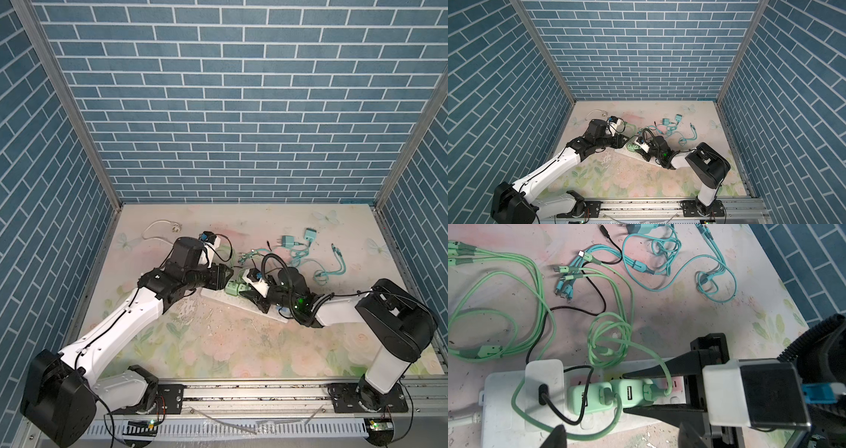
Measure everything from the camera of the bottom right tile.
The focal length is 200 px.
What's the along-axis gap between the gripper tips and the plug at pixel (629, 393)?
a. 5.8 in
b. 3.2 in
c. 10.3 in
b.
